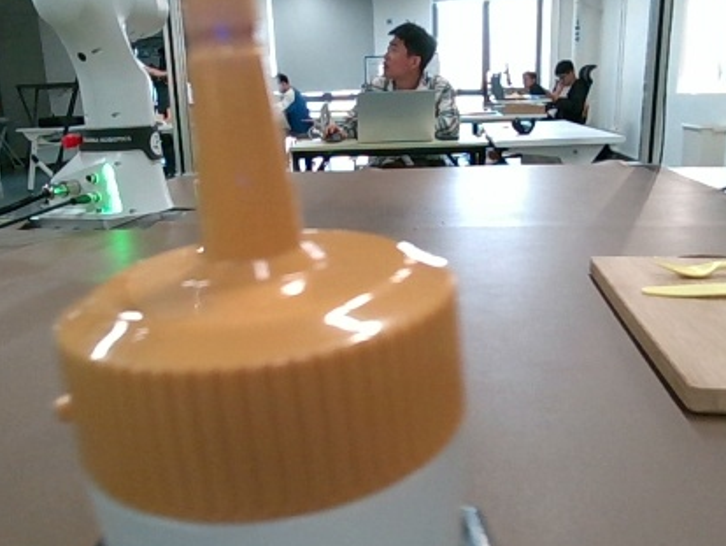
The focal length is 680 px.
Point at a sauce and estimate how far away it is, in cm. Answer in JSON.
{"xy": [269, 392], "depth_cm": 8.0}
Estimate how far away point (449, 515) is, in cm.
11.3
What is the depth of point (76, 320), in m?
0.10
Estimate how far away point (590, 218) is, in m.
0.97
